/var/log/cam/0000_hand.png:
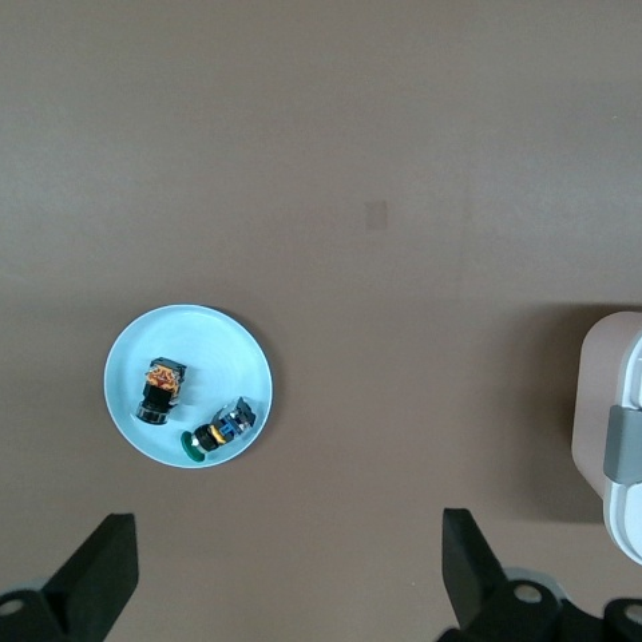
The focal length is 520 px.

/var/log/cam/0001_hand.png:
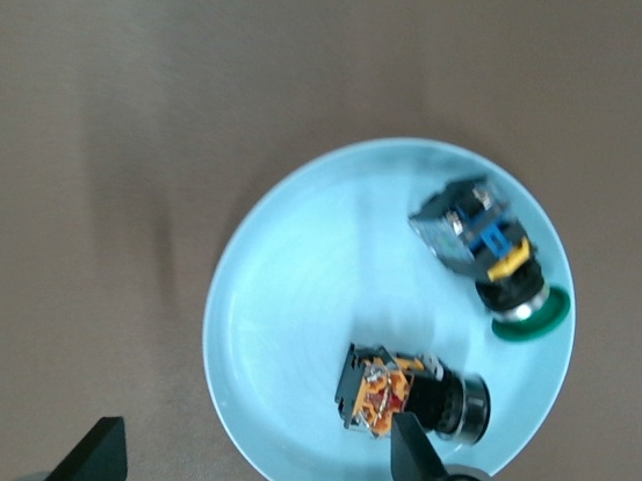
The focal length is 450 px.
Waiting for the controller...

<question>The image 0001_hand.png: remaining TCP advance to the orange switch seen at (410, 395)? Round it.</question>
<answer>roughly 4 cm</answer>
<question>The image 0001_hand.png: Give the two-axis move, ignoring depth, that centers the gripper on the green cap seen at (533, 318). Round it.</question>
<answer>13 cm to the right, 3 cm up</answer>
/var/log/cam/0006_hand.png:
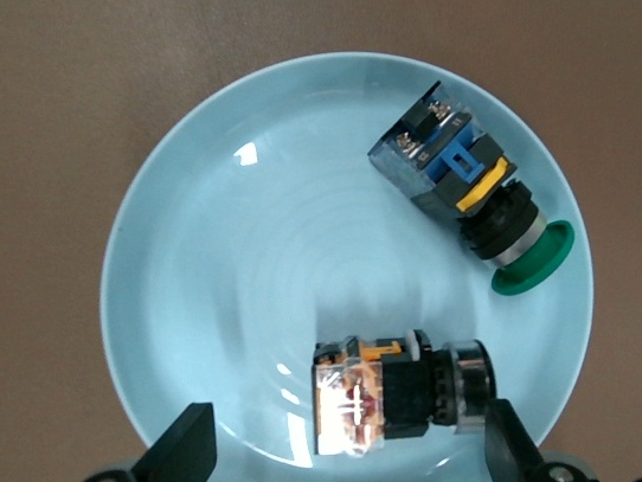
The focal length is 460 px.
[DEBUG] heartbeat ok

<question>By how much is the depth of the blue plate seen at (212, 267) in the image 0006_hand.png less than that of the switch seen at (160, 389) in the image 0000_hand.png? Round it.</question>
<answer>37 cm</answer>
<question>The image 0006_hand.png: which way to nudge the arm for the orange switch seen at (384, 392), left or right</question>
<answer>right</answer>
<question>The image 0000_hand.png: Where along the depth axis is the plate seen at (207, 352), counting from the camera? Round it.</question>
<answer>roughly 57 cm</answer>
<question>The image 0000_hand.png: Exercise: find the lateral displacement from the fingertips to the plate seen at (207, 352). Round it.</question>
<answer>12 cm to the left</answer>
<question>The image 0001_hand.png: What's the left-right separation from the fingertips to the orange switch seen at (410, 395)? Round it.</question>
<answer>7 cm to the right</answer>
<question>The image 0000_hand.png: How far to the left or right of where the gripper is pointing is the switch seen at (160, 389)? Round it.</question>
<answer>17 cm to the left</answer>
